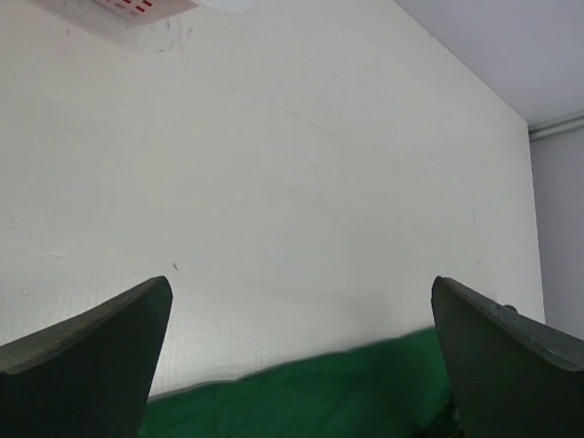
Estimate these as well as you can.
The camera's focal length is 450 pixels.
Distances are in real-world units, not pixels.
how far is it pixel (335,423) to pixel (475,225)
approximately 0.425 m
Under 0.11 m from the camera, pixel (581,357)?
yes
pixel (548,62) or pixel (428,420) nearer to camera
pixel (428,420)
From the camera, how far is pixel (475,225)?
approximately 0.703 m
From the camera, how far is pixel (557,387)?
approximately 0.074 m
